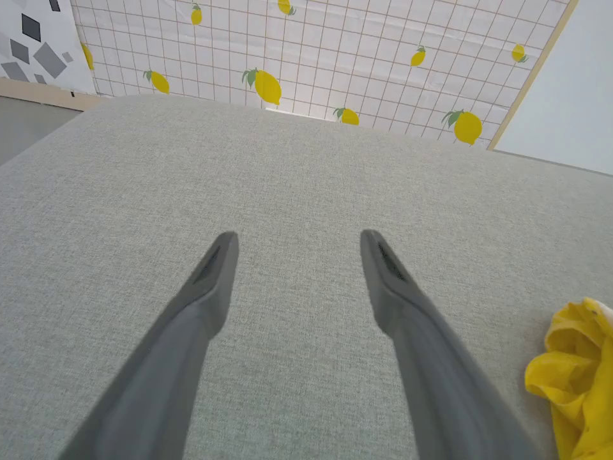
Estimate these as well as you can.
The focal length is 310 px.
Q: Which is nearer to us in this shot, pixel [6, 236] or pixel [458, 214]? Reply in plain English.
A: For pixel [6, 236] versus pixel [458, 214], closer to the camera is pixel [6, 236].
Q: Distance from pixel [458, 98] to pixel [115, 313]? Reply in plain English.
A: Taking depth into account, pixel [115, 313] and pixel [458, 98] are 37.1 inches apart.
Q: What's the camera depth reading for pixel [129, 33]? Reply in plain English.
A: The camera is separated from pixel [129, 33] by 32.0 inches.
Q: What distance separates pixel [115, 313] from the camera? Reply in plain English.
A: From the lens, pixel [115, 313] is about 7.3 inches away.
Q: Which one's nearer, pixel [224, 220] or pixel [458, 98]? Reply in plain English.
A: From the camera's viewpoint, the closer of pixel [224, 220] and pixel [458, 98] is pixel [224, 220].
Q: How much distance separates the camera from pixel [403, 121]? Reply in plain English.
A: Seen from the camera, pixel [403, 121] lies at a depth of 35.8 inches.
